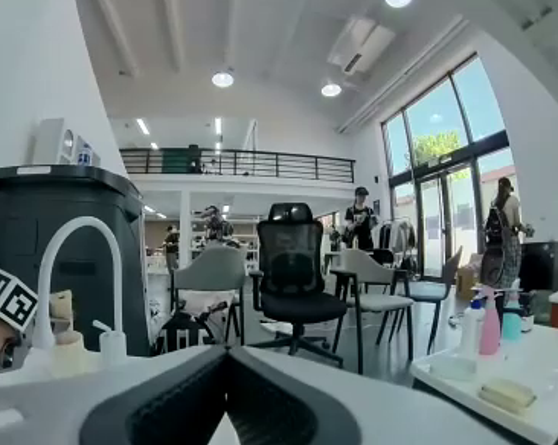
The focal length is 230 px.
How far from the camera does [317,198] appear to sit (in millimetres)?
6731

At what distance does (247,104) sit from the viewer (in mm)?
6073

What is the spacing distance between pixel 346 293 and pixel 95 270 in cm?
145.9

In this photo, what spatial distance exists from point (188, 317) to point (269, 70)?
6.69m

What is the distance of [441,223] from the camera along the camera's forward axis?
15.498 ft

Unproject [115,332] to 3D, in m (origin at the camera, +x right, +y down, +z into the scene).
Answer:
(-0.323, 0.225, 0.358)

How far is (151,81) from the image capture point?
520.6 centimetres

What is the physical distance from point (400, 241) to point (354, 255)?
13.645ft

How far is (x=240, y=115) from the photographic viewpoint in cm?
604.2

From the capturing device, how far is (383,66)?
4.96 metres

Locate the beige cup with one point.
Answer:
(67, 351)

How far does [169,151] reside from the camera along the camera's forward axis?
5.44 meters

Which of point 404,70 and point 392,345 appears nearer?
point 392,345

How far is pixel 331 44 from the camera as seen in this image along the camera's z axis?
4.86m

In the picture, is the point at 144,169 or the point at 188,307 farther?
the point at 144,169

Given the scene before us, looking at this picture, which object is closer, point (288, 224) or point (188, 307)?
point (188, 307)

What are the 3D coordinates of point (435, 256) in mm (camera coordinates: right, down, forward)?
(3537, 719, 4841)

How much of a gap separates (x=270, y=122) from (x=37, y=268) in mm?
6611
